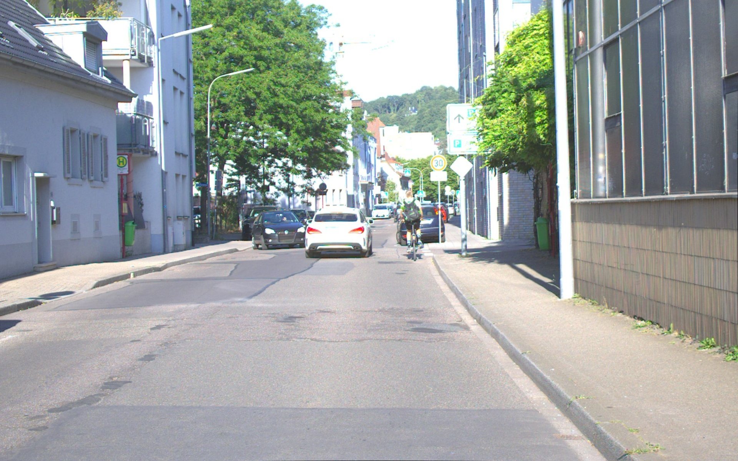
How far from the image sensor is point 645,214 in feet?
47.5

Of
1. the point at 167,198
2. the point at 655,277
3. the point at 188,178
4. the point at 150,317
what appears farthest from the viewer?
the point at 188,178

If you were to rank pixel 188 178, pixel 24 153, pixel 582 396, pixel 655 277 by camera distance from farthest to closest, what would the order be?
pixel 188 178, pixel 24 153, pixel 655 277, pixel 582 396

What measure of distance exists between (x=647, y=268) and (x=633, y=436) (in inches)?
250

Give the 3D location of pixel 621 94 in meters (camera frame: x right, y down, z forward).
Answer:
(3.14, -1.60, 16.18)

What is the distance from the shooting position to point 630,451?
7873mm

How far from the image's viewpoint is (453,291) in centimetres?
2360

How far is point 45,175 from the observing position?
30.0 m

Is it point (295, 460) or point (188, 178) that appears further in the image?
point (188, 178)

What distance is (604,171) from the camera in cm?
1738

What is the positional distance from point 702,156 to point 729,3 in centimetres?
170

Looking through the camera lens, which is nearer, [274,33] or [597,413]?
[597,413]

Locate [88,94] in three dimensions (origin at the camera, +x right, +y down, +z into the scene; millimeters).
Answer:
(-7091, -3323, 33547)

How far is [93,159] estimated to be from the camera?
3395 cm

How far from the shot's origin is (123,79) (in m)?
38.1

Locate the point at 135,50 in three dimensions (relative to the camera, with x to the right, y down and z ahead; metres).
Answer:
(-7.60, -5.72, 43.36)

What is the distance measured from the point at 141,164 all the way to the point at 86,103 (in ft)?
18.1

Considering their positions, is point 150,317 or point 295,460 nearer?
point 295,460

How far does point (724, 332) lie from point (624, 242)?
13.7ft

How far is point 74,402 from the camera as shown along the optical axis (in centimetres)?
1067

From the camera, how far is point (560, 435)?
29.3 feet

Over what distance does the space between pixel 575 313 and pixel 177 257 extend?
964 inches

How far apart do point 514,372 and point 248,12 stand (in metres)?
61.8
